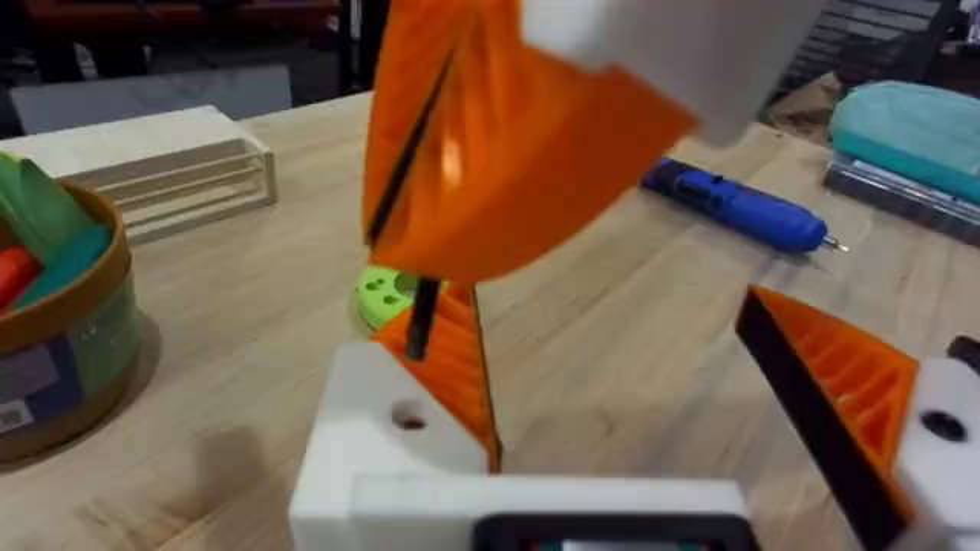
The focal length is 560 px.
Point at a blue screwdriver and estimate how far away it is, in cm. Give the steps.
Position in the image: (763, 216)
Opposite edges: (738, 230), (754, 191)
Size in pixels = sqrt((754 - 738)^2 + (230 - 191)^2) = 42 px
Actual size ≈ 4.3 cm
Distance from the camera = focal length * actual size / size in pixels = 560 * 4.3 / 42 = 57.3 cm
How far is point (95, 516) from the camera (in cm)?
27.1
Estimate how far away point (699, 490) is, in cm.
10.0
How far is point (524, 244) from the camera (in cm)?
10.3
